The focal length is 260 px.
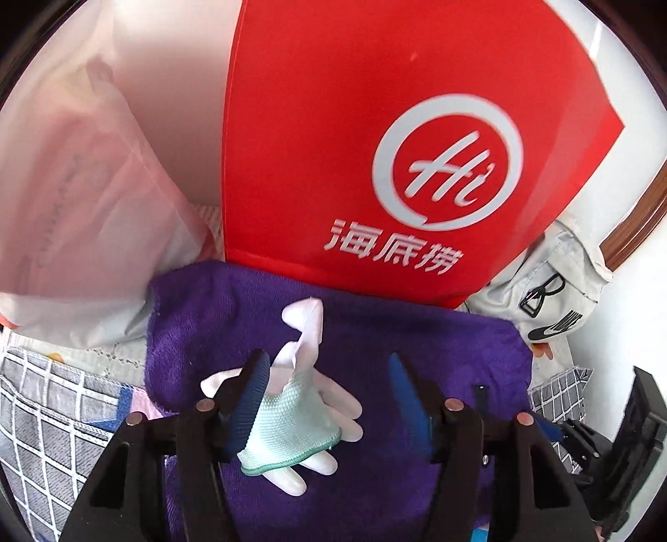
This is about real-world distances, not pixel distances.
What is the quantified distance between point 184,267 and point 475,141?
188mm

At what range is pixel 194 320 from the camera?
0.149 meters

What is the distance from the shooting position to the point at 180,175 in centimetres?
20.1

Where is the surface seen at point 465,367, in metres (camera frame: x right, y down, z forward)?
(0.145, 0.084, 0.239)

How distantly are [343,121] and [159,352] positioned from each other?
161 mm

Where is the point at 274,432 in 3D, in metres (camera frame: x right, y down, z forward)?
(-0.031, 0.080, 0.125)

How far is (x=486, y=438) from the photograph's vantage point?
6.1 cm

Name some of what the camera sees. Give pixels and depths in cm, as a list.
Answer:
- fuzzy purple towel (438,346): 23.9 cm
- green cuff (296,412): 12.6 cm

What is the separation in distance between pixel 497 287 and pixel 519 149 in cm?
19.7

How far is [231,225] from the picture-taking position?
148mm

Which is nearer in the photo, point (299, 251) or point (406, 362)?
point (406, 362)

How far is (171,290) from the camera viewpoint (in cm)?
14.1

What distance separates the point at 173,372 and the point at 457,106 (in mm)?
203

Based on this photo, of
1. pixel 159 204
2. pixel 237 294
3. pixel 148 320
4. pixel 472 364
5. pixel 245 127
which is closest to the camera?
pixel 245 127

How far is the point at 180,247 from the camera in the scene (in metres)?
0.150

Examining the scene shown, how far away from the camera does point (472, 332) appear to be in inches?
9.66

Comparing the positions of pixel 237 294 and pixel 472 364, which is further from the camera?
pixel 472 364

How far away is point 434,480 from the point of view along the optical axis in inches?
6.52
